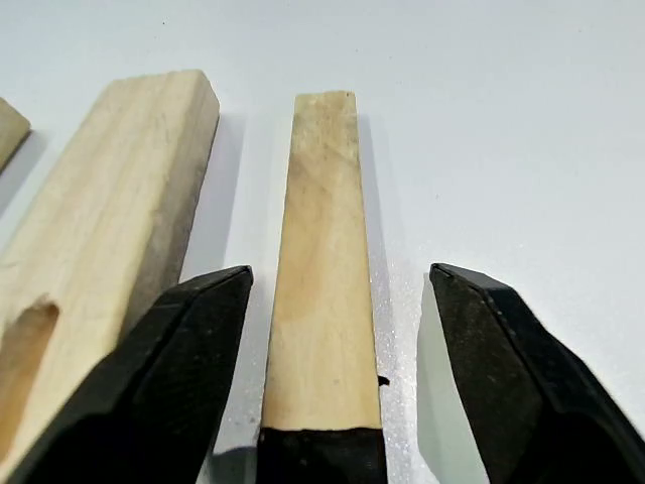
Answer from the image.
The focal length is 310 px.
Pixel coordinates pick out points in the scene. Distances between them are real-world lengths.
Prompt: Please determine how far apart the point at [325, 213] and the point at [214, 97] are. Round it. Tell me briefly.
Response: roughly 10 centimetres

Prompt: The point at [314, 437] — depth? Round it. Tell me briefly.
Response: Approximately 7 centimetres.

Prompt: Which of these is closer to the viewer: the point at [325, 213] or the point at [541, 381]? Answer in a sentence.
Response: I'd say the point at [541, 381].

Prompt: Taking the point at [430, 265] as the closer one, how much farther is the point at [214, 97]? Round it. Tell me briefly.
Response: 4 centimetres farther.

